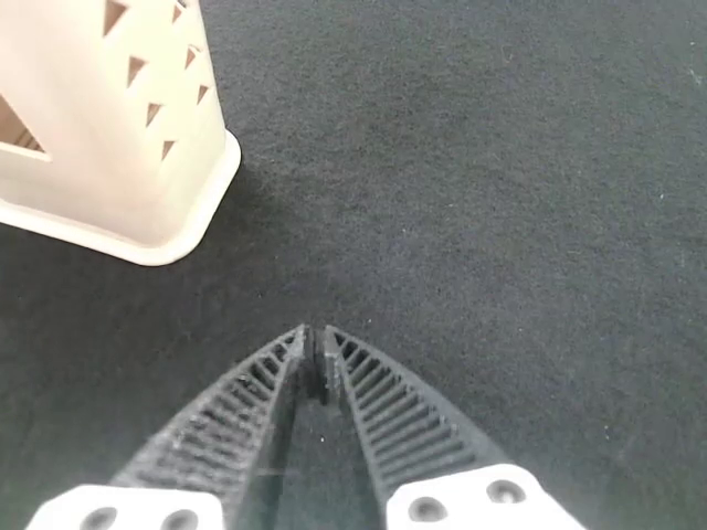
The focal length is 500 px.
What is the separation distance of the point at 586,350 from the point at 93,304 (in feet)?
0.567

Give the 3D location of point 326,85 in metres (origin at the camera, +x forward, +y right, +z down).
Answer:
(0.228, -0.009, -0.078)

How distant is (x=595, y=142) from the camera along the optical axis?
221 mm

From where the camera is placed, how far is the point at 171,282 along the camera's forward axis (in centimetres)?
18.1

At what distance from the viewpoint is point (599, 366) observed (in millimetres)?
175

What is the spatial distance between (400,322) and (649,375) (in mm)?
87

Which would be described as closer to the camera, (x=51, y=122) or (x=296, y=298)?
(x=51, y=122)

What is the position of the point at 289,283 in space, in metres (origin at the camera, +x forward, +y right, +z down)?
(0.183, -0.021, 0.010)

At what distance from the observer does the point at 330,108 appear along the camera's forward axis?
222 millimetres

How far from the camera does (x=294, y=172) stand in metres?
0.205

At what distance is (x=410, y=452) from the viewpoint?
0.090 metres

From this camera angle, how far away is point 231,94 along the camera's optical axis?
0.222 m

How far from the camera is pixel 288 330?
174 mm

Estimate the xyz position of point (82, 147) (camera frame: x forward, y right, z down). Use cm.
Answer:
(13.4, -7.0, -2.9)

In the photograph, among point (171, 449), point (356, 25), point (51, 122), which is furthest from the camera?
point (356, 25)

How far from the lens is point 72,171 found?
0.147m

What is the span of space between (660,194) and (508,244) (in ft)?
0.237

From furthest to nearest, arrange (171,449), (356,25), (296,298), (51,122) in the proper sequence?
(356,25) → (296,298) → (51,122) → (171,449)

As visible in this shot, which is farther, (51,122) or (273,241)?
(273,241)

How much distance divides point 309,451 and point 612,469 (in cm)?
9.6

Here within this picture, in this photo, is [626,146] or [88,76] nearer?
[88,76]

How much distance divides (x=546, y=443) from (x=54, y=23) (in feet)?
0.576

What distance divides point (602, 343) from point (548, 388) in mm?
27
